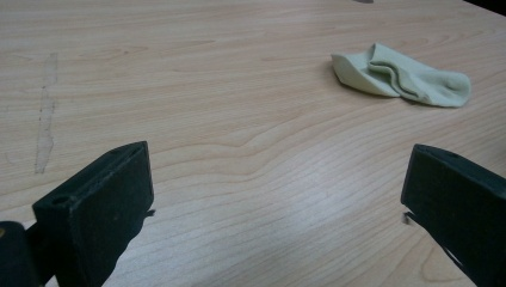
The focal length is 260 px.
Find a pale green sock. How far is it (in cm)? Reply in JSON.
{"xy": [380, 72], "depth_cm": 26.5}
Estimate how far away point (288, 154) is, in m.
0.182
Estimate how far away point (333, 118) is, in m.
0.215
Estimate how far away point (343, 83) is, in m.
0.257
